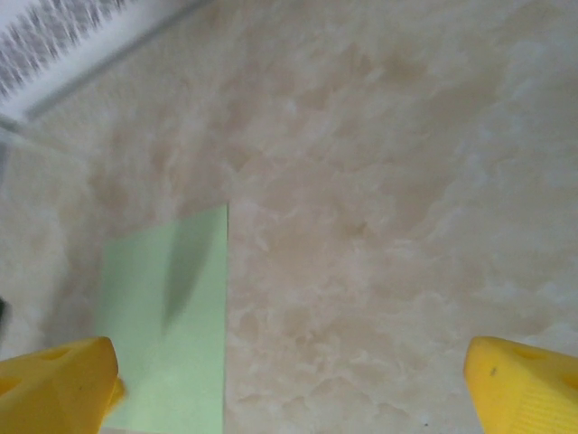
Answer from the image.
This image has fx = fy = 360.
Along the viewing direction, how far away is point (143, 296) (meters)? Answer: 0.364m.
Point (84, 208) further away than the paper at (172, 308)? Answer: Yes.
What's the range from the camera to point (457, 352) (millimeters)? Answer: 204mm.
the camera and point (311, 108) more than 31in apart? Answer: No.
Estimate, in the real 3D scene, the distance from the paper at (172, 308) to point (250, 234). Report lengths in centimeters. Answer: 10.7cm.
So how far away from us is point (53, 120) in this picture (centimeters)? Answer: 62.9cm.
